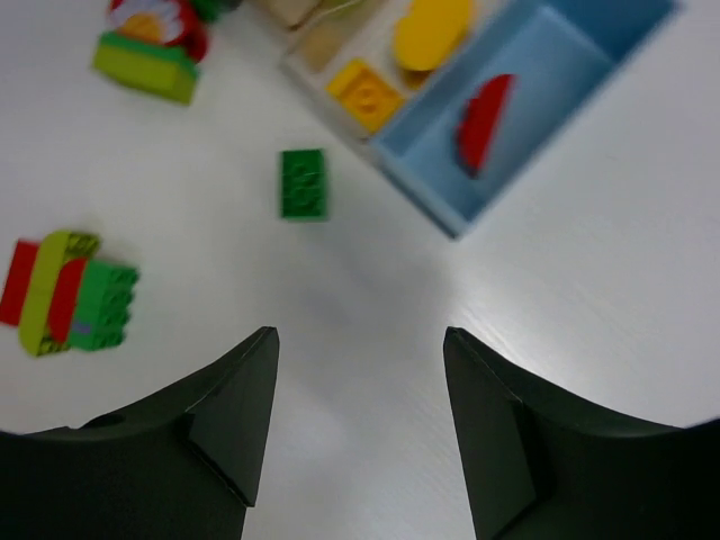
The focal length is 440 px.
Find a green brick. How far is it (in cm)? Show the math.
Location: (304, 180)
Edges: (304, 150), (304, 219)
Size in the image = 219 − 150 = 69 px
Real size ≈ 4.8 cm
Distance from the camera = focal length × real size / size in the image = 440 × 4.8 / 69 = 30.6 cm
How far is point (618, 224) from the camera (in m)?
0.300
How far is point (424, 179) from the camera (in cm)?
31.1
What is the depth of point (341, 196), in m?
0.321
